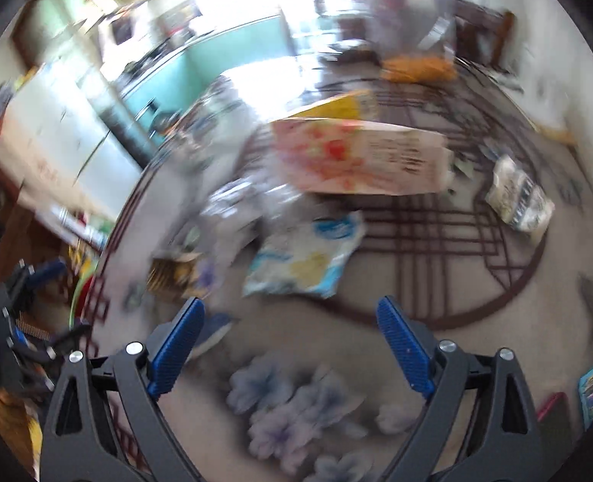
Operator: depth from camera for the point at (372, 397)
In centimeters, please. Digits only.
Robot: 14.5
Operator: Is the separation between the point at (408, 55) and the camera under 16 centimetres? Answer yes or no.
Robot: No.
Operator: I'd like the distance from the camera to the blue-and-white wrapper. In centimeters, please. Digits only.
Robot: 19.9
